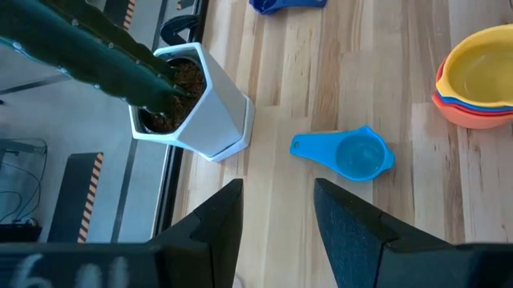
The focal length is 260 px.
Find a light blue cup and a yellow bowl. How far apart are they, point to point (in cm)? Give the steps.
Light blue cup: at (353, 151), depth ≈ 32.9 cm
Yellow bowl: at (476, 80), depth ≈ 26.2 cm
Difference in the image plane ≈ 12.5 cm
Depth difference = 32.9 - 26.2 = 6.7 cm
Total distance = √(difference in the image plane² + depth difference²) = √(12.5² + 6.7²) = 14.2 cm
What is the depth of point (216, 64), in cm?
34.4
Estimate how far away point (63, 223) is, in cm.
199.9
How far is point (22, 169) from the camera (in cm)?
259.2
